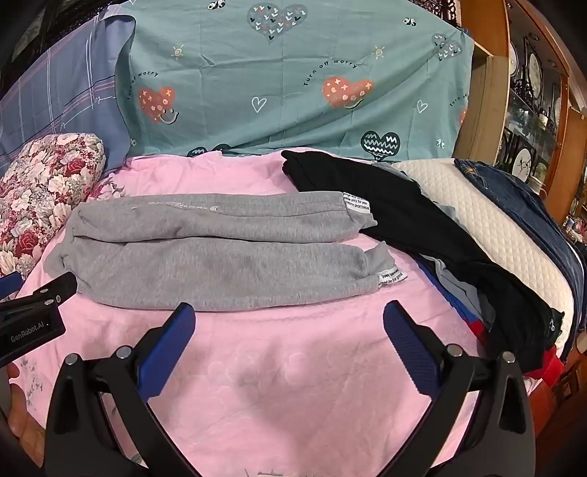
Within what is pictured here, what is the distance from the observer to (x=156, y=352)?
0.067 meters

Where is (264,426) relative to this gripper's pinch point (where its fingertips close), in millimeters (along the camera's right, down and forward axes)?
(-28, 157, 43)

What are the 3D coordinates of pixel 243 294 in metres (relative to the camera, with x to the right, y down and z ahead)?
(-0.066, 0.077, 0.307)

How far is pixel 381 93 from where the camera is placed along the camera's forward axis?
1.876 feet

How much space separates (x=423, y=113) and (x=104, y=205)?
40.32 inches

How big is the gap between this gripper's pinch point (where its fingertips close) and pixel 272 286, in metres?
0.201

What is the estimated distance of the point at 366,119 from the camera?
0.628 meters

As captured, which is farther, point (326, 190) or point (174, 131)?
point (174, 131)

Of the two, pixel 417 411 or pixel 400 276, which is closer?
pixel 417 411

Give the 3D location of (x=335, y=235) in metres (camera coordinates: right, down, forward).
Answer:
(0.081, -0.007, 0.409)

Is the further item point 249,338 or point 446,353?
point 249,338

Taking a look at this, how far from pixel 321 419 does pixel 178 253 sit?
0.322m

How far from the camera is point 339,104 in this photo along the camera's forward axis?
0.575m

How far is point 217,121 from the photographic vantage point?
60.3cm

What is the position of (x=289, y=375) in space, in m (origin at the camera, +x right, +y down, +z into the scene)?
(-0.001, 0.157, 0.226)

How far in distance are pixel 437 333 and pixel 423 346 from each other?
0.285 meters

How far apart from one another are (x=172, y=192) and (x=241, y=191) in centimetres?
18.6

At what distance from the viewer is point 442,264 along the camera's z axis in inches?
14.05

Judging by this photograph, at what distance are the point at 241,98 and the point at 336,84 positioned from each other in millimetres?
283

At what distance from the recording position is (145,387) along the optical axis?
55 mm

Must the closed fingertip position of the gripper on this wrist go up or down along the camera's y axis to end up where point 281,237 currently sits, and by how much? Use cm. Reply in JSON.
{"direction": "up", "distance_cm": 4.0}

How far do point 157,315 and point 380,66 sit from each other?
0.829 meters

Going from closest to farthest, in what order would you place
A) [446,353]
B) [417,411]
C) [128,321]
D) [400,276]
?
[446,353]
[417,411]
[128,321]
[400,276]

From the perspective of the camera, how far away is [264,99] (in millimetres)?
570

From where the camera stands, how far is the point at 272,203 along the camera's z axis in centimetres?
47.6

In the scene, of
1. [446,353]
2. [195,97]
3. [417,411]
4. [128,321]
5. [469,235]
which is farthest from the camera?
[195,97]

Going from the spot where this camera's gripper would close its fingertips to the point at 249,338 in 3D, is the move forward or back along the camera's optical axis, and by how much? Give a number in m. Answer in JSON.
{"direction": "forward", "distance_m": 0.134}
